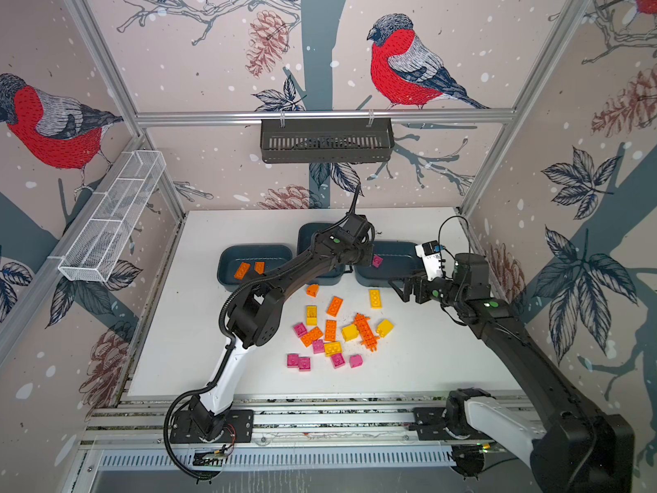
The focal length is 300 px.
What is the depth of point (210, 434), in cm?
65.1
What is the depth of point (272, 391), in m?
0.820
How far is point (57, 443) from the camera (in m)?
0.684
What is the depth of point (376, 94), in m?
0.941
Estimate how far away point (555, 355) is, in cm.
81.4
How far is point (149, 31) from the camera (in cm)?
80.6
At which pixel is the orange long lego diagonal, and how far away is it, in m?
(315, 333), 0.897 m
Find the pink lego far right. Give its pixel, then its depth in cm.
(356, 360), 84.3 cm
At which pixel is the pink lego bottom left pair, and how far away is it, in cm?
(305, 363), 84.9 cm
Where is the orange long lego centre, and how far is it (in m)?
(330, 324), 0.922 m
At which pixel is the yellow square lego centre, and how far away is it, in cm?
(350, 332), 88.4 cm
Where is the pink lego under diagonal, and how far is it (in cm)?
(318, 344), 87.2 cm
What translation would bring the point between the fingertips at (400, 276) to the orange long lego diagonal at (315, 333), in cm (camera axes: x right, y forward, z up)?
-23.1, 8.0, -18.2
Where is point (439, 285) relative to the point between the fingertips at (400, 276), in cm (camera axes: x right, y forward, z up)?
5.4, -11.8, -0.6
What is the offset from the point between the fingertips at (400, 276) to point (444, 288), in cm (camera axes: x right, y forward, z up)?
6.1, -13.2, -1.0
